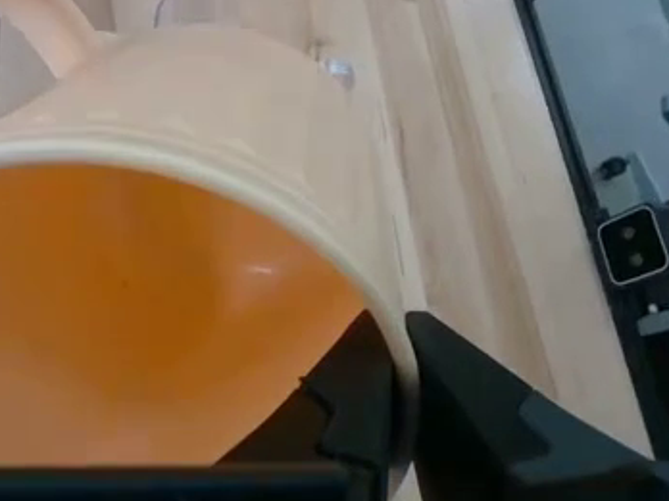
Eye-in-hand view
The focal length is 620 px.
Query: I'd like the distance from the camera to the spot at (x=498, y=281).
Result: 384mm
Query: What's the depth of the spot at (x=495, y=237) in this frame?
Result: 395mm
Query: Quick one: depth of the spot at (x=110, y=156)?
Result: 75mm
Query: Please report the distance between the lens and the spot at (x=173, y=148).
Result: 78mm
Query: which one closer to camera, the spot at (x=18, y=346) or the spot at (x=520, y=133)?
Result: the spot at (x=18, y=346)
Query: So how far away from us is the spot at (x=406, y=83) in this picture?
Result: 411mm
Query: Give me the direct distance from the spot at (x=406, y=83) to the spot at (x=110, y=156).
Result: 359mm
